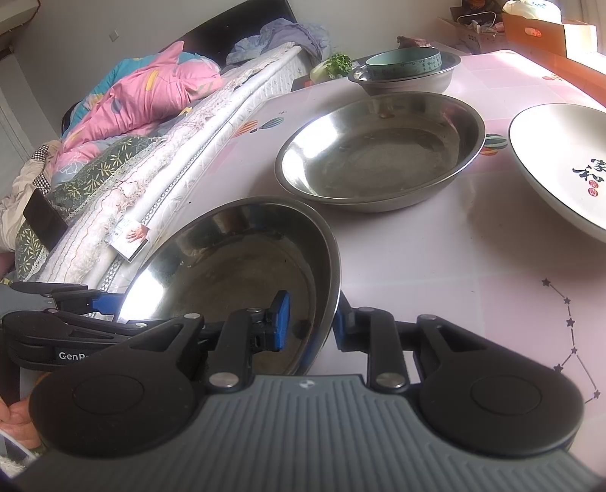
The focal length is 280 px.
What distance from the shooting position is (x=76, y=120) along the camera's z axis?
2.929ft

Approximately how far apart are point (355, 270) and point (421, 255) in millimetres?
45

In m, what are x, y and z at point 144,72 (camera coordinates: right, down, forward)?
(-0.547, -0.537, 0.727)

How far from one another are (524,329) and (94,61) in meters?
3.148

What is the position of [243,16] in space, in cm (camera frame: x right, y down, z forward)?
(-42.5, -144.5, 146.9)

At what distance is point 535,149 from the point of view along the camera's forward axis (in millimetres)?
173

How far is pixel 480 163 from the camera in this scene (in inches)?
8.22

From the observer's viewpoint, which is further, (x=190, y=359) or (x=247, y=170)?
(x=247, y=170)

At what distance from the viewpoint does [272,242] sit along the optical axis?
7.66 inches

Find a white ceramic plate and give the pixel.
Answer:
(561, 163)

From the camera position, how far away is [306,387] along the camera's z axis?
54 mm

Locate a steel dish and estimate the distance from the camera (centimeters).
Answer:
(409, 81), 29.1 centimeters

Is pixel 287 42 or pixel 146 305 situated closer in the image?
pixel 146 305

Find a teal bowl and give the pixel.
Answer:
(403, 61)

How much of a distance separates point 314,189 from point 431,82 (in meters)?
0.213

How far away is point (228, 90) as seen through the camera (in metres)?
0.708

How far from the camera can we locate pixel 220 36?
156.2cm

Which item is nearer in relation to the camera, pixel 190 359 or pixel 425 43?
pixel 190 359

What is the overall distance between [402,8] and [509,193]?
1.869 m

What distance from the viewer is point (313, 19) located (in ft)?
4.877
